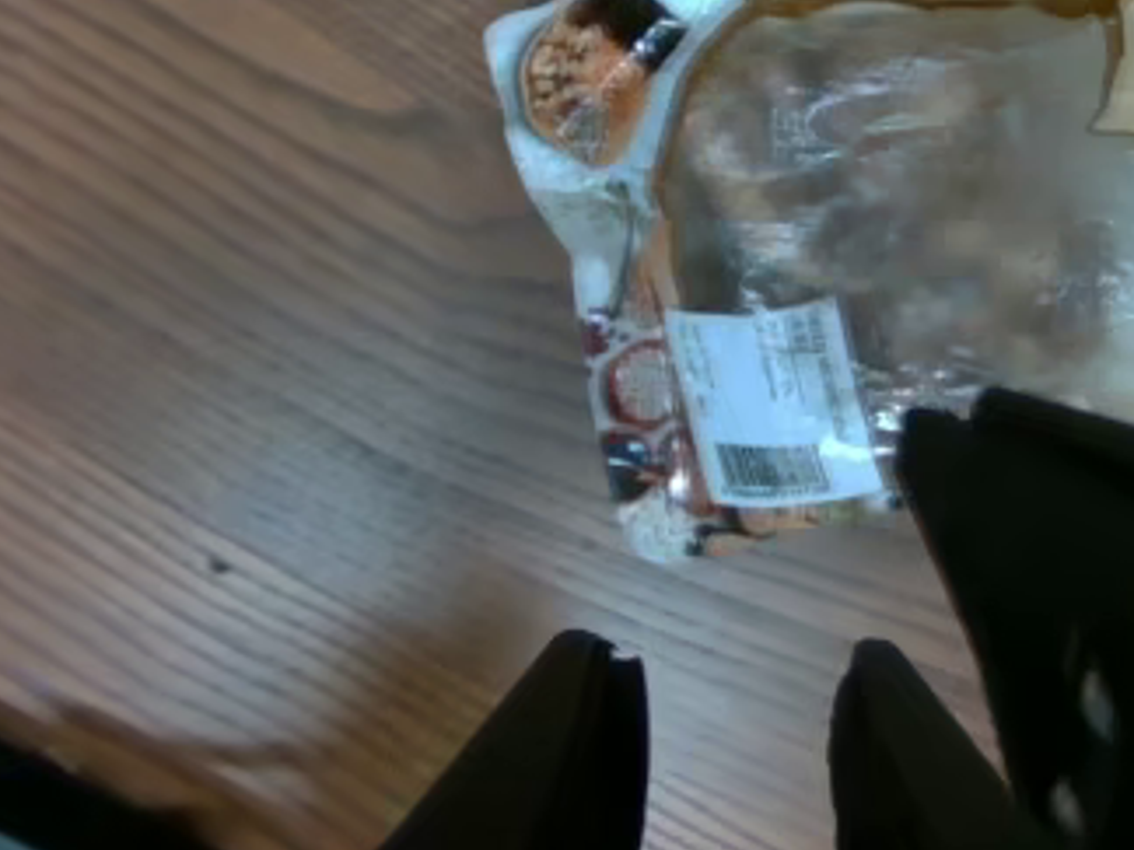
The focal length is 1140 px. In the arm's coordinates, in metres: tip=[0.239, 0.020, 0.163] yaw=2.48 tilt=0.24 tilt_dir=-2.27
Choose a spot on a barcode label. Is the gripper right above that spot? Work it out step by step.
Barcode label: at (764, 365)
Spot straight below the gripper: (716, 305)
Gap right in the picture ≈ 0.010 m
Gap up in the picture ≈ -0.013 m
Picture right, in the arm's axes = (cos(yaw), sin(yaw)) = (cos(2.48), sin(2.48)) = (-0.789, 0.614)
Picture up, in the arm's axes = (-sin(yaw), cos(yaw)) = (-0.614, -0.789)
Move = gap right * picture right + gap up * picture up = 0.010 * (-0.789, 0.614) + (-0.013) * (-0.614, -0.789) = (0.000, 0.016) m
New position = tip + move = (0.239, 0.020) + (0.000, 0.016) = (0.239, 0.036) m
Distance to move = sqrt(0.000^2 + 0.016^2) = 0.016 m
Lined up (within 0.02 m)? 0.016 < 0.02, so yes
